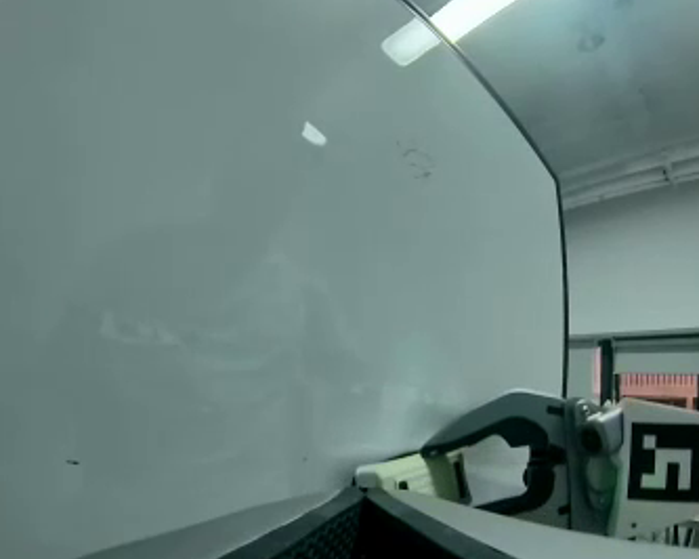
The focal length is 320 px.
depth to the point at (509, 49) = 161.4 cm
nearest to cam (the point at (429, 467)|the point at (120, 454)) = the point at (120, 454)
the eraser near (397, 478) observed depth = 17.2 cm
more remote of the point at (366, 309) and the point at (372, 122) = the point at (372, 122)
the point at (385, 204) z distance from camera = 26.2 cm
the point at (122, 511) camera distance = 11.0 cm
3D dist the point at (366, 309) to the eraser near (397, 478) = 11.8 cm
